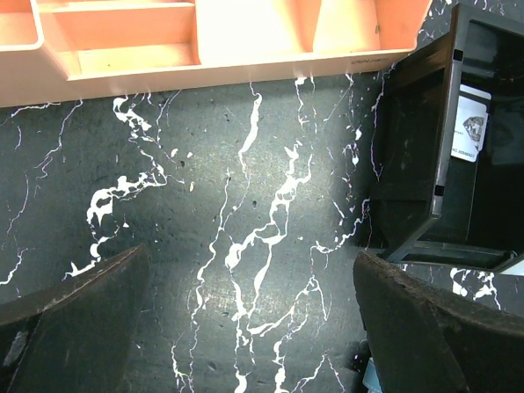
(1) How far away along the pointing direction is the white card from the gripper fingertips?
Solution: 18.7 cm
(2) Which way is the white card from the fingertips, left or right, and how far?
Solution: right by 19.8 cm
